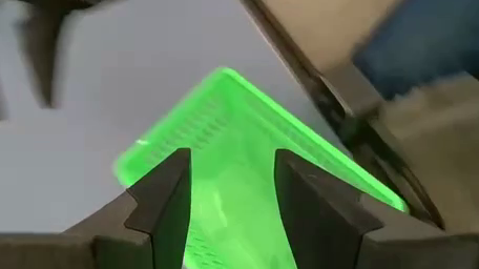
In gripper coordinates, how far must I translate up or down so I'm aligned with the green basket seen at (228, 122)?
Down by 5.6 centimeters.
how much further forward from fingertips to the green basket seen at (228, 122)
17.5 centimeters.
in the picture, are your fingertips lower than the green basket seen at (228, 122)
Yes.
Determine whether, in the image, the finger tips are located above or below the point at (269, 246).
Above.
